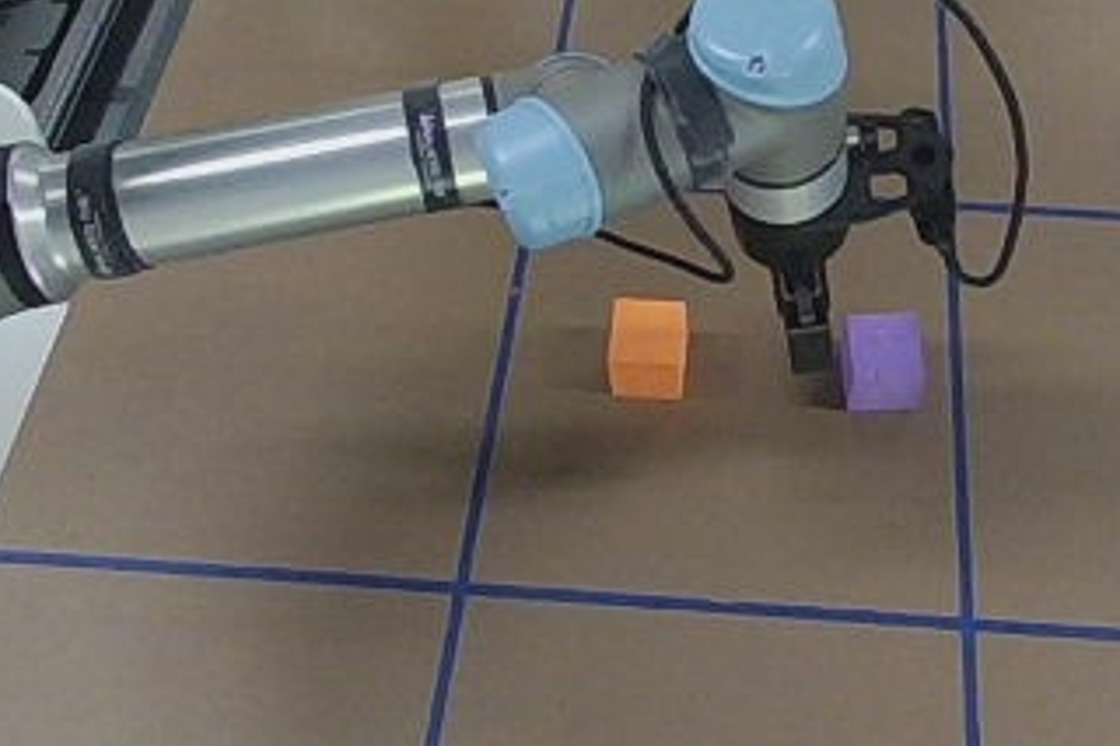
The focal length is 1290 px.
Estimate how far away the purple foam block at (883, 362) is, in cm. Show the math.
Endpoints: (883, 313), (883, 411)
Actual span ≈ 8.5 cm
Span in the image = 411 - 313 = 98 px
Depth = focal length · actual span / span in the image = 1290 · 8.5 / 98 = 111.9 cm
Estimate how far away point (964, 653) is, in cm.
99.1
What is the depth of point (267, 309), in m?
1.16
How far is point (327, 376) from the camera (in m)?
1.12
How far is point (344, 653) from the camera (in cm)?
99.2
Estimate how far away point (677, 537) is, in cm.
104.4
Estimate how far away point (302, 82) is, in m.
1.32
